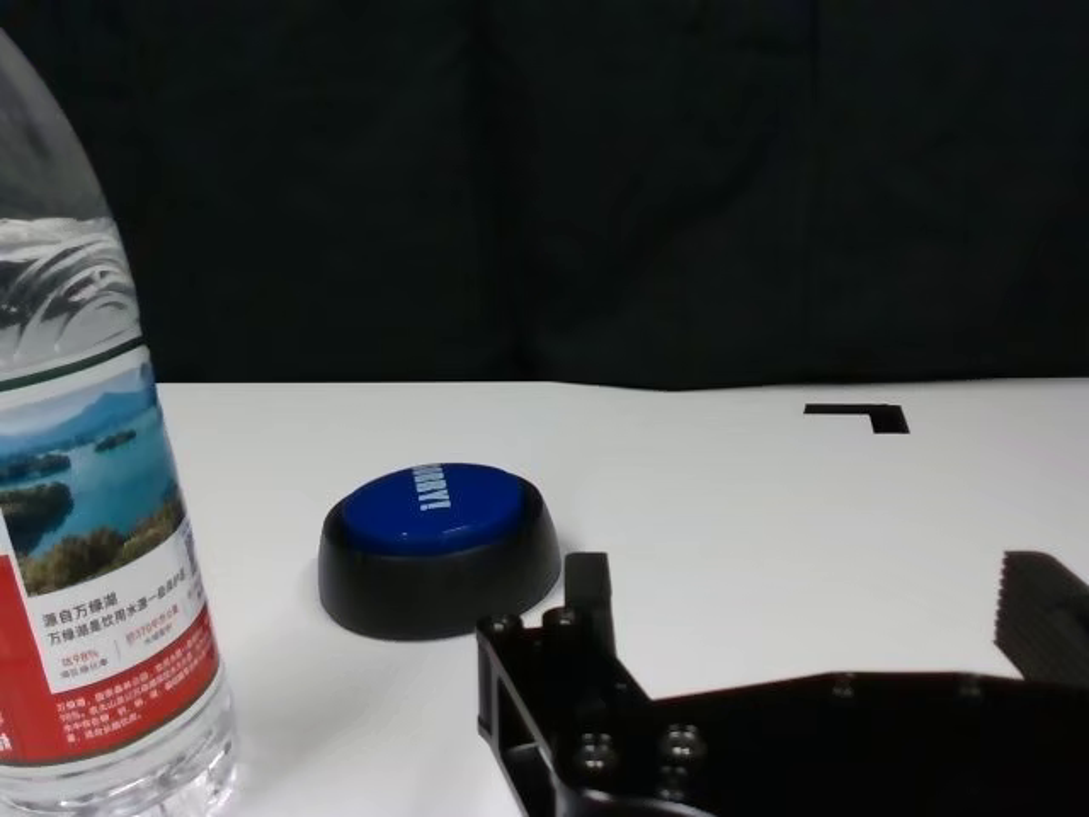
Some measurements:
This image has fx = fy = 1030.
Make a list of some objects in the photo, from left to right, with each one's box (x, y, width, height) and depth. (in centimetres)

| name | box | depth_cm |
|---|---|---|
| clear plastic water bottle | [0, 32, 235, 785] | 23.8 |
| blue push button | [340, 463, 184, 94] | 35.1 |

